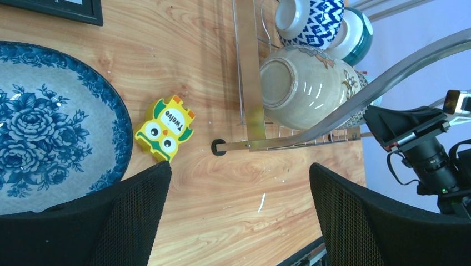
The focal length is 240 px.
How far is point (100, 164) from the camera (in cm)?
19.2
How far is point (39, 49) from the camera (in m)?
0.153
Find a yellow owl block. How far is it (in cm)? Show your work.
Position in the image: (164, 131)
Opposite edges: (145, 151), (182, 106)
Size in the image = sqrt((182 - 145)^2 + (151 - 106)^2) = 58 px
True size: about 6.4 cm
Distance from the camera = focal length * true size / size in the image = 240 * 6.4 / 58 = 26.5 cm
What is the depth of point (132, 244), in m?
0.097
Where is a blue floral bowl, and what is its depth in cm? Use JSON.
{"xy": [66, 128], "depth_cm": 19.5}
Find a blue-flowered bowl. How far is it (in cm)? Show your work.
Position in the image: (308, 19)
Opposite edges: (276, 24), (340, 24)
Size in the image = 340 - 276 = 64 px
True size: about 9.2 cm
Distance from the camera = focal length * true size / size in the image = 240 * 9.2 / 64 = 34.5 cm
